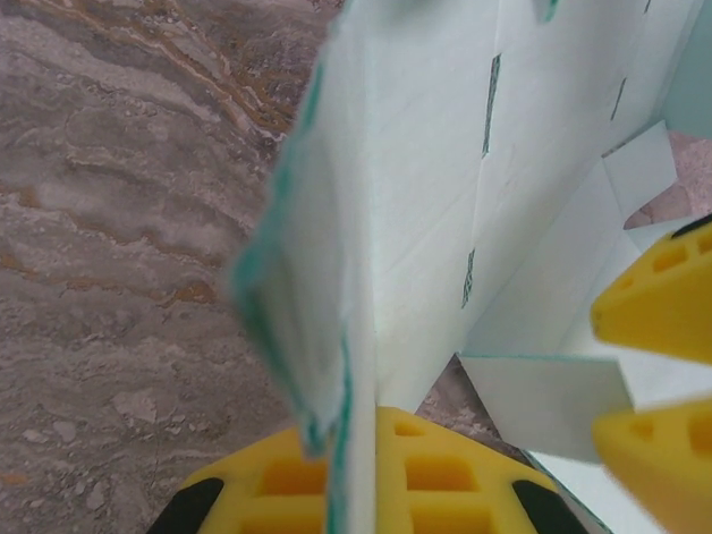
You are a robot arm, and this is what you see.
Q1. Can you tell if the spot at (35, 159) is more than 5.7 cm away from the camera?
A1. yes

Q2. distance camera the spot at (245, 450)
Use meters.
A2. 0.072 m

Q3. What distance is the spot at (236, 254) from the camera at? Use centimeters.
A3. 14.1 cm

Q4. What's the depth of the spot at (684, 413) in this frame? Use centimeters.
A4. 9.4 cm

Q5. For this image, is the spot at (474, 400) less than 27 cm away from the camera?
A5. yes

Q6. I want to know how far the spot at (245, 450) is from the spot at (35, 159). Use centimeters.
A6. 10.9 cm

